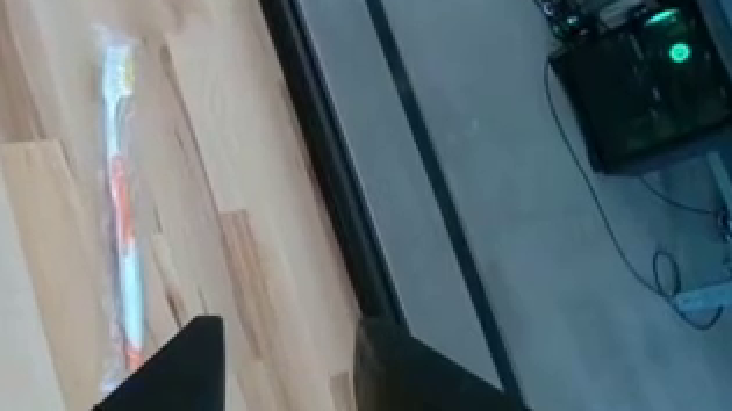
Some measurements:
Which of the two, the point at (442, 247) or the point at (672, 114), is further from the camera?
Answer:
the point at (672, 114)
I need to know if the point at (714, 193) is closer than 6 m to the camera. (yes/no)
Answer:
yes
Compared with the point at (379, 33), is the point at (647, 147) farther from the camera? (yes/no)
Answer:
yes
